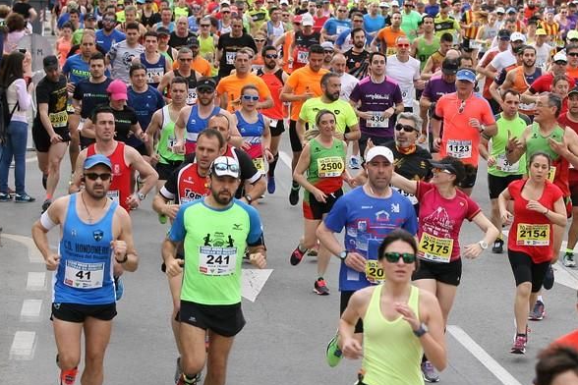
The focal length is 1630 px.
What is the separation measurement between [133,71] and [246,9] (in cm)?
2474

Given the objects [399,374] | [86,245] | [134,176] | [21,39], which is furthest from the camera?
[21,39]

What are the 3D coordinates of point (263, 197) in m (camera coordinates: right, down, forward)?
(-0.31, 0.07, 19.88)

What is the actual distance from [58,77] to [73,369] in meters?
8.72

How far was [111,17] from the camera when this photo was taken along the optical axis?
28219 mm

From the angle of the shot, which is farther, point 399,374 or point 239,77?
point 239,77

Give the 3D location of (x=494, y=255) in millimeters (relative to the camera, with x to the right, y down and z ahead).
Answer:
(2154, 663, 17044)

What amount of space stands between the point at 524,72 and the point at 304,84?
2927mm

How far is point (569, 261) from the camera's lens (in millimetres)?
16440

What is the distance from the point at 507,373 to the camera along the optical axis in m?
12.2

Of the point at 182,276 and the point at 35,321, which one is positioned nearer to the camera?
the point at 182,276

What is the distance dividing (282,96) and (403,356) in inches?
436

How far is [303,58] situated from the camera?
26.5m

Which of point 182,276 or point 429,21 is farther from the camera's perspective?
point 429,21

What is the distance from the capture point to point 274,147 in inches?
823

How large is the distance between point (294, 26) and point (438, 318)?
2315 centimetres

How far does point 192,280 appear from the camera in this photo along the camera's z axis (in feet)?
33.1

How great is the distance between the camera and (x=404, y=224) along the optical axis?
11.1 m

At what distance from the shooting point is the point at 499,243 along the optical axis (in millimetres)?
17029

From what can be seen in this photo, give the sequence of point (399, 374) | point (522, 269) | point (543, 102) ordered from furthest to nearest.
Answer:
point (543, 102)
point (522, 269)
point (399, 374)

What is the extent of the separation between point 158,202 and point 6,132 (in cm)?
741

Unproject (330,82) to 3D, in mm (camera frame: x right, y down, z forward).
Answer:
(422, -1108, 16508)

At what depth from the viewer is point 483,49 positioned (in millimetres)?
36823
